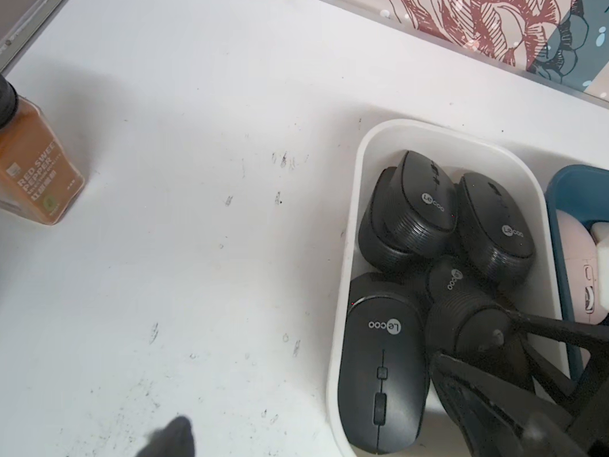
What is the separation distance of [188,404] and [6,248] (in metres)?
0.162

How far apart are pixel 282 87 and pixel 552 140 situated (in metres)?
0.314

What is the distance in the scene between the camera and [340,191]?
0.352 metres

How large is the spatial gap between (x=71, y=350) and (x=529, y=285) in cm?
32.7

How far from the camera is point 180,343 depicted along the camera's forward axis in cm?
28.7

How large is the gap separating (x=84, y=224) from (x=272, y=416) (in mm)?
190

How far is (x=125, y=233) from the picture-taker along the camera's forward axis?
0.314 meters

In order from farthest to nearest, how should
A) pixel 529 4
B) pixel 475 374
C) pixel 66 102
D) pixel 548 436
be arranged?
pixel 529 4
pixel 66 102
pixel 475 374
pixel 548 436

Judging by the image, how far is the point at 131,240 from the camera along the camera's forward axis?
0.312m

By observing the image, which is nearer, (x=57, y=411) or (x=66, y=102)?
(x=57, y=411)

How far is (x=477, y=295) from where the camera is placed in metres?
0.257

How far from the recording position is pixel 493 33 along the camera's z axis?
464mm

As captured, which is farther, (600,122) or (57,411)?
(600,122)

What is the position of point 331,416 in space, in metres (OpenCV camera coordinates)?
(0.017, 0.097, 0.218)

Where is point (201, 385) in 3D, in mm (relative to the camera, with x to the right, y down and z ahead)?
(-67, 99, 279)

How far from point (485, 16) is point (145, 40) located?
0.389 meters

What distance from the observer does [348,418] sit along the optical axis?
237mm

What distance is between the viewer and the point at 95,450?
10.20 inches

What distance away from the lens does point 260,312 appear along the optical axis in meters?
0.302

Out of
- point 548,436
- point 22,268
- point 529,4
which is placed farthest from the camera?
point 529,4

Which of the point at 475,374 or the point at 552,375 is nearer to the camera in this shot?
the point at 475,374

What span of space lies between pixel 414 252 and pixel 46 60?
35.1 cm

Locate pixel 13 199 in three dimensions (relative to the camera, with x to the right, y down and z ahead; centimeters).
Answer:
(-18.2, -1.8, 27.5)
